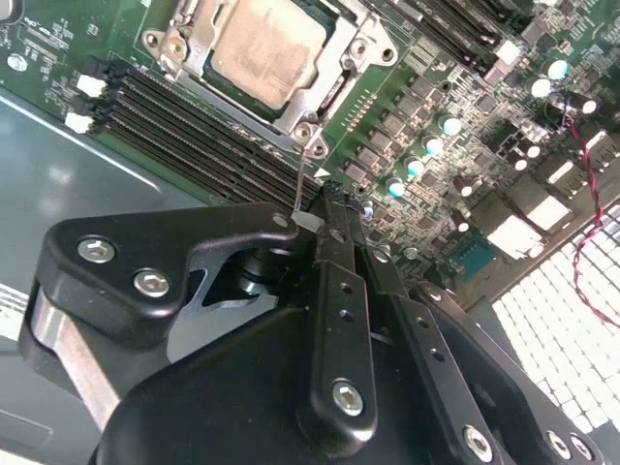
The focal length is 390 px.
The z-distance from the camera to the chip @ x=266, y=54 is 17.1 cm.
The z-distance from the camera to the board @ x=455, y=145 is 19.6 cm.
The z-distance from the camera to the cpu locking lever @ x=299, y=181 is 20.5 cm.
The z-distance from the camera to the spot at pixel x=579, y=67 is 17.5 cm.
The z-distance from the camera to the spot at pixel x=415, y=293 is 11.4 cm.
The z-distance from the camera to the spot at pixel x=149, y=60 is 18.2 cm.
